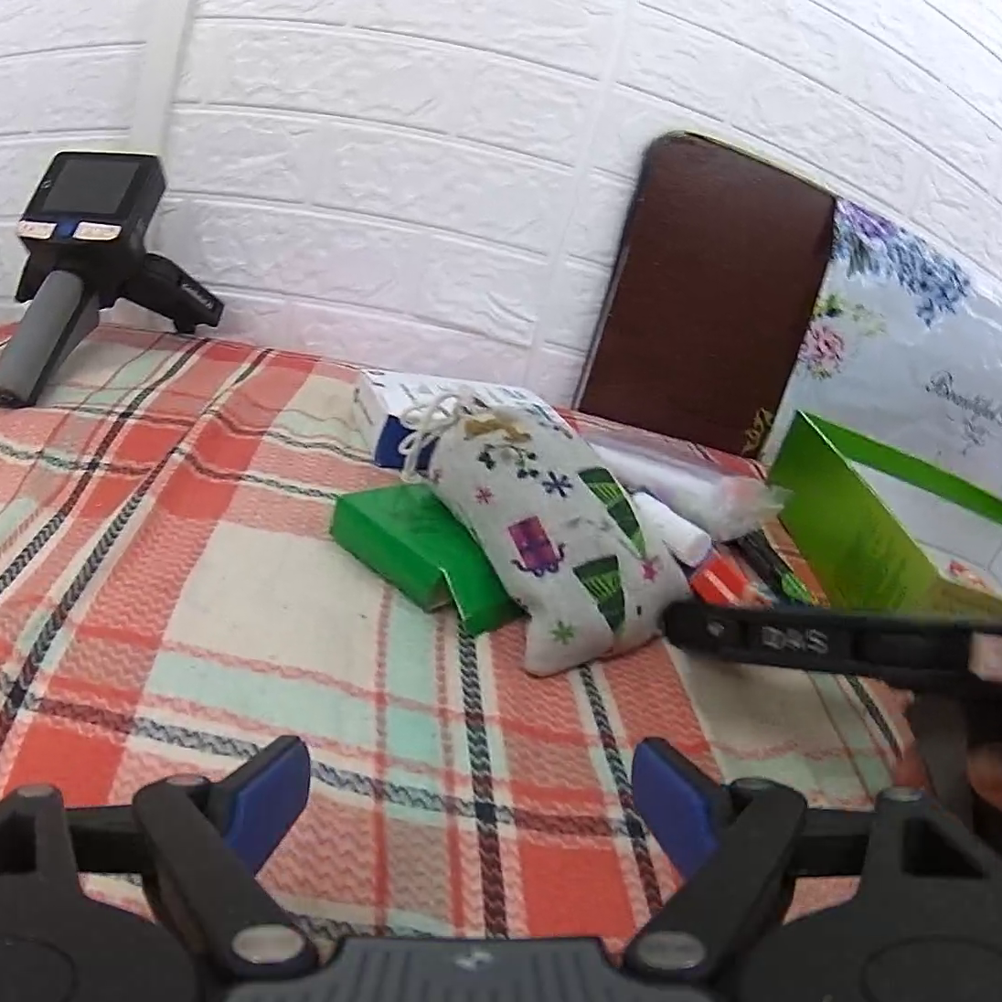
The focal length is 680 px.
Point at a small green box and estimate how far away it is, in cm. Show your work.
Pixel: (414, 540)
Edges: (353, 492), (513, 620)
Apparent size = √((513 - 353)² + (620 - 492)²) = 205 px
Actual size ≈ 8.3 cm
Distance = focal length · actual size / apparent size = 680 · 8.3 / 205 = 27.5 cm
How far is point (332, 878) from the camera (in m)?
0.165
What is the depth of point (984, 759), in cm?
15.7
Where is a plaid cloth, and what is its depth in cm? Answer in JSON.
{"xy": [30, 568], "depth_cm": 22.8}
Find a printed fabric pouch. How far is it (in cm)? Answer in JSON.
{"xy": [560, 549], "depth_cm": 25.6}
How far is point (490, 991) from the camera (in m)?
0.054
